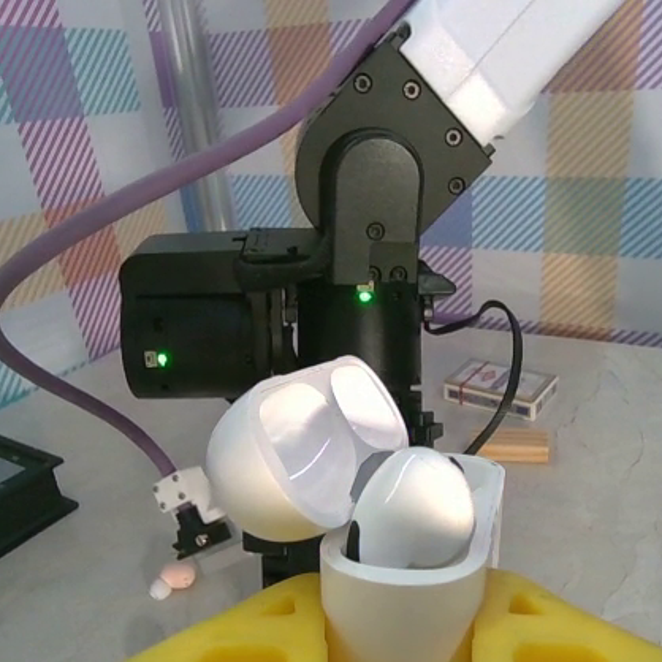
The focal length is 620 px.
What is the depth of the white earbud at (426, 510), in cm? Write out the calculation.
True size ≈ 1.5 cm
Opposite edges: (358, 499), (473, 519)
Apparent size = sqrt((473 - 358)^2 + (519 - 499)^2) = 117 px
Distance = focal length * true size / apparent size = 620 * 1.5 / 117 = 7.9 cm
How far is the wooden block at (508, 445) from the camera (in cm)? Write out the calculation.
True size ≈ 4.9 cm
Opposite edges: (485, 445), (550, 445)
Apparent size = 550 - 485 = 65 px
Distance = focal length * true size / apparent size = 620 * 4.9 / 65 = 46.7 cm
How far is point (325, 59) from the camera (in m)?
0.755
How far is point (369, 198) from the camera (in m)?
0.221
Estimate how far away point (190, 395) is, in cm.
26.4
